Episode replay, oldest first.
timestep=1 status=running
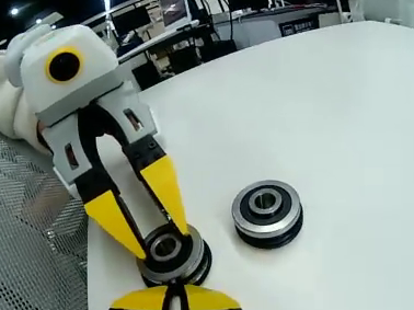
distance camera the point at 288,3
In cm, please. 226.6
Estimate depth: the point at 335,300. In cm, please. 8.6
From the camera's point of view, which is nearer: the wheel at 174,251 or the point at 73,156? wheel at 174,251
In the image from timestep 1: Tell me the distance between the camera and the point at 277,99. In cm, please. 28.4
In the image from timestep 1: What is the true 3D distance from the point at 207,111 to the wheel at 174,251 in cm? 22.8
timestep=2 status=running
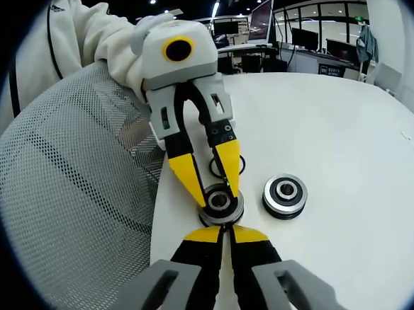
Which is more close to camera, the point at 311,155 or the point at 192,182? point at 192,182
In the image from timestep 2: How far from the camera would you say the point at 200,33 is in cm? 9.8
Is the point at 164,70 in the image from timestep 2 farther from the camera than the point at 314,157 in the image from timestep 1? Nope.
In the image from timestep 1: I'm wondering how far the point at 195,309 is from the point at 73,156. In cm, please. 12.8
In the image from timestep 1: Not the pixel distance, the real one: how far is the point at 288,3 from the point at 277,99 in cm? 281.8
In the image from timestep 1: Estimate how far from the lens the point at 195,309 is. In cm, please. 7.6
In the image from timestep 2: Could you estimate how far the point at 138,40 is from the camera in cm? 10.2
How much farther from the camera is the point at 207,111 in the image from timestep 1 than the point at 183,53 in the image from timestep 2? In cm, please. 20.8
